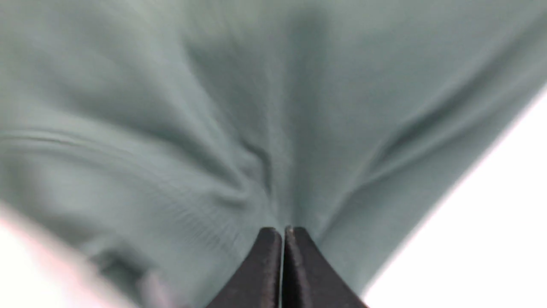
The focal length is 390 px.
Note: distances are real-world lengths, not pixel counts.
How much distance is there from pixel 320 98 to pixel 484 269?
0.133 m

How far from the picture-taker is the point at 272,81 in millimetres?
160

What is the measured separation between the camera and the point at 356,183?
0.174 metres

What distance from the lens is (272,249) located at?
3.87 inches

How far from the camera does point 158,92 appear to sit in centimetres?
15.2

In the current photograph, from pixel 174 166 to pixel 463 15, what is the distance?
14.2 cm

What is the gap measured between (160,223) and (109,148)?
0.121 feet

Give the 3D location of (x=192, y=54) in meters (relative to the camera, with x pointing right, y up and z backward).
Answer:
(-0.033, 0.042, -0.156)

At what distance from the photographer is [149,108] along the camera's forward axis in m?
0.154

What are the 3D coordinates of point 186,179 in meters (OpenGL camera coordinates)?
(-0.037, -0.008, -0.161)

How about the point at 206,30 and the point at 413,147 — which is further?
the point at 413,147

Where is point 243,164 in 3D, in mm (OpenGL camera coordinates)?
(-13, -3, -164)

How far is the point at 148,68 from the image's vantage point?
15.1cm

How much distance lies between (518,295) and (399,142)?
119mm

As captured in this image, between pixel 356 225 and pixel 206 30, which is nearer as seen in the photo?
pixel 206 30

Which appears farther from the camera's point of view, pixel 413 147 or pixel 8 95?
pixel 413 147

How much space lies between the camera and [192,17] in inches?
6.11

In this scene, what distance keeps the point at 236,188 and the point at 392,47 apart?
0.298ft

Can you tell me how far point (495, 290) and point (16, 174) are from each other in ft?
0.784

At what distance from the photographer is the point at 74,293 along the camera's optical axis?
7.31 inches

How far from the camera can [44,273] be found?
185mm
